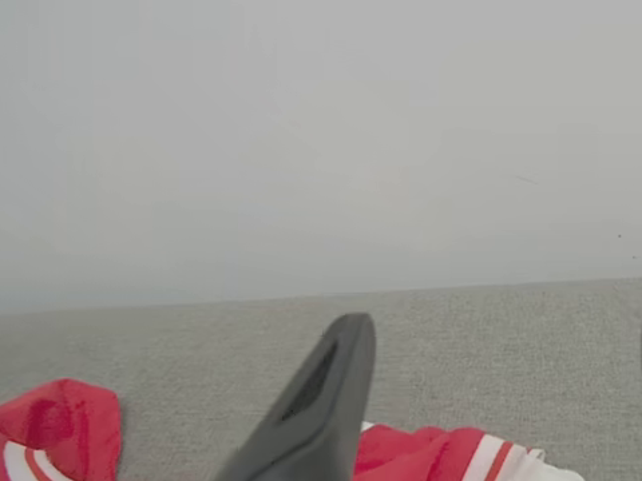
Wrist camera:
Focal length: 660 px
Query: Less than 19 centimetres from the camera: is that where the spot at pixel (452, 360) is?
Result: no
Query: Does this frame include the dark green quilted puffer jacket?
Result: no
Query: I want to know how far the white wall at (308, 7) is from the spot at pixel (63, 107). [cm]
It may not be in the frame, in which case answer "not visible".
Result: 23.6
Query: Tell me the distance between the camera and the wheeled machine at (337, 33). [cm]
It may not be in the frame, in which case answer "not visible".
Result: not visible
